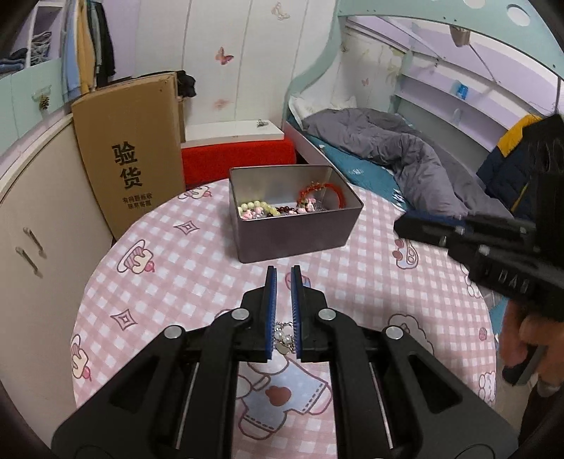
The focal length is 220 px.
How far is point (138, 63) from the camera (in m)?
0.877
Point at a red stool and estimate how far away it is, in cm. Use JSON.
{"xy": [236, 158], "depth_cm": 130.8}
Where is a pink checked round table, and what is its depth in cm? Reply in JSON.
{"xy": [177, 283], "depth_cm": 20.8}
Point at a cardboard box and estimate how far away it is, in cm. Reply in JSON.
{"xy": [130, 148], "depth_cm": 68.0}
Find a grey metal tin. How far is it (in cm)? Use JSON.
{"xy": [300, 231], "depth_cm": 23.3}
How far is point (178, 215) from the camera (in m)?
0.279
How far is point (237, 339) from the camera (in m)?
0.070
